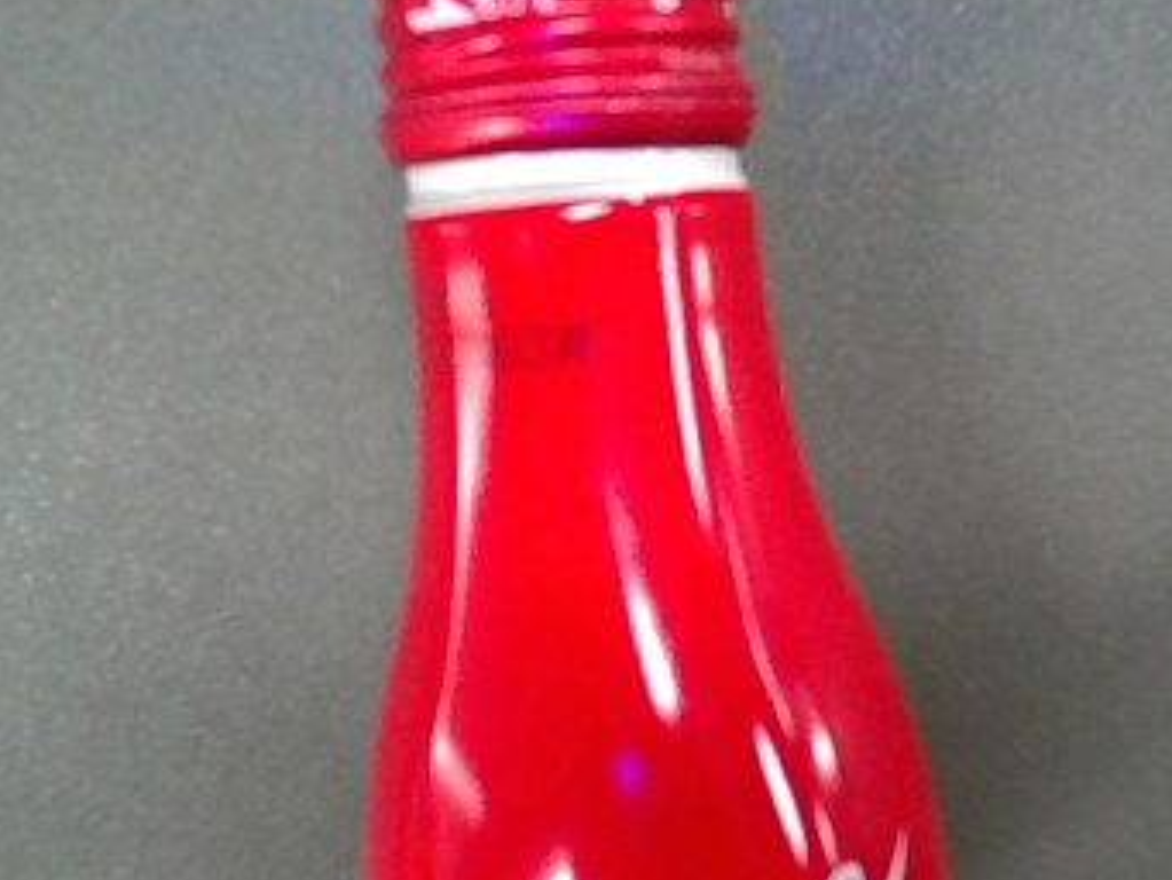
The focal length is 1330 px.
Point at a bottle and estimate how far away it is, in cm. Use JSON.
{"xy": [654, 874], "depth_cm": 9.7}
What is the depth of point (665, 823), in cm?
9.6
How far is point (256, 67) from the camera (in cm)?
11.7
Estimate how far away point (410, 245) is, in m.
0.098
